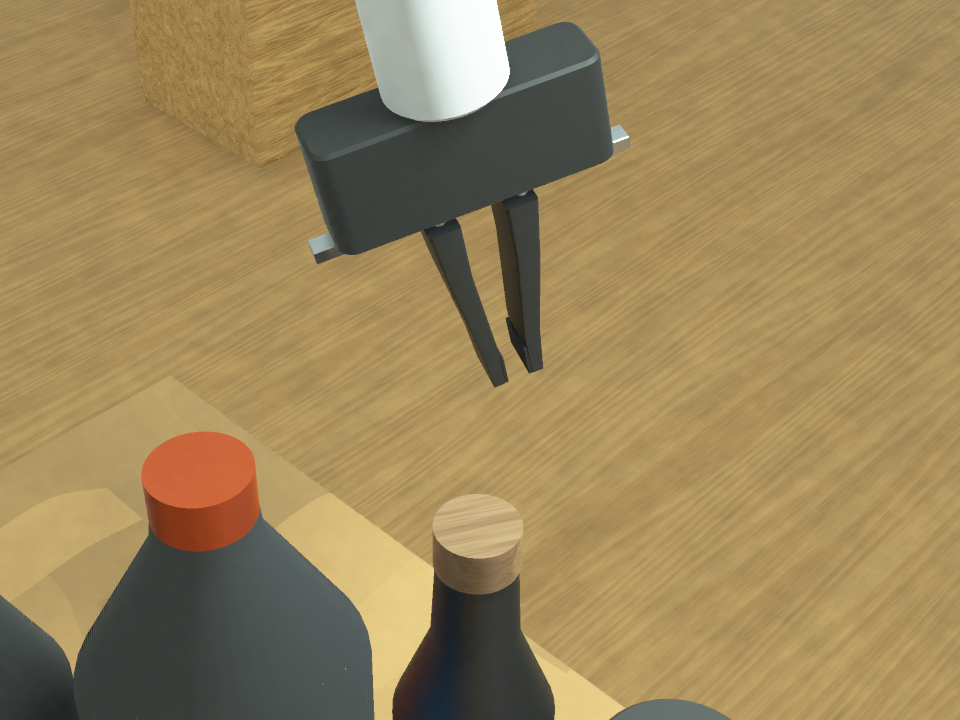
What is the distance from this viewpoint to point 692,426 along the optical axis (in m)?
2.083

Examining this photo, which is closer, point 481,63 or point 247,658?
point 247,658

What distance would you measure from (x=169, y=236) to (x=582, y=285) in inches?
25.81

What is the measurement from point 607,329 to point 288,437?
0.507m

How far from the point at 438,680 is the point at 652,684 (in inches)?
49.15

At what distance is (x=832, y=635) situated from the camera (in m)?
1.798

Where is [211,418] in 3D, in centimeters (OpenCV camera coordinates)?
(-15.7, 3.4, 89.4)

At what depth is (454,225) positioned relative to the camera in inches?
23.27

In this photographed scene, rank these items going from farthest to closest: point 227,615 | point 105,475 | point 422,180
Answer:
point 105,475 → point 422,180 → point 227,615

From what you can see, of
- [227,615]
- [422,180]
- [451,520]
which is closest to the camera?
[227,615]

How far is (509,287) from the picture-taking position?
64.0 centimetres

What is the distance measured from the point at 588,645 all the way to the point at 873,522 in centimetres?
42.8

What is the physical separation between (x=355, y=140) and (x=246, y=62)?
6.477ft

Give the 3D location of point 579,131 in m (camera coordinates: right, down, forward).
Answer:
(0.037, -0.086, 0.577)

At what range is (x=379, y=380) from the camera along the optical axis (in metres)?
2.148

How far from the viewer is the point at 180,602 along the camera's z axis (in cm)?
41.3

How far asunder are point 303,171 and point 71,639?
186.7cm

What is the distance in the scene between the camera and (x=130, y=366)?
216.2 cm

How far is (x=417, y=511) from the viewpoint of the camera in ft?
6.385

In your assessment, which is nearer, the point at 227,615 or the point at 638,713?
the point at 227,615

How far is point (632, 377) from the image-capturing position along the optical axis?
7.096ft

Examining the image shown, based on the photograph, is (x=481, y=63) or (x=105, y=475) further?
(x=105, y=475)

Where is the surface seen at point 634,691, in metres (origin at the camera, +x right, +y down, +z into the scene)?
(0.174, 0.374, 1.728)
